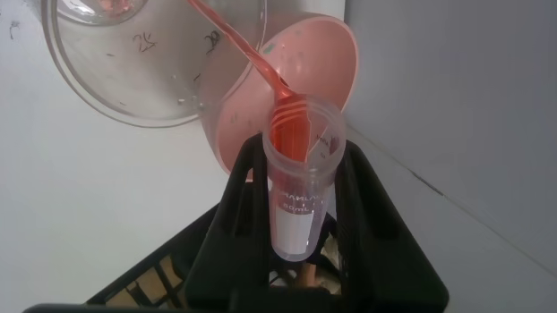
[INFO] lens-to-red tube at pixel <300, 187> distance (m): 0.112
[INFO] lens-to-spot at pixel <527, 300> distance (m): 0.355
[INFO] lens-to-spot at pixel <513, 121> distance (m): 0.248
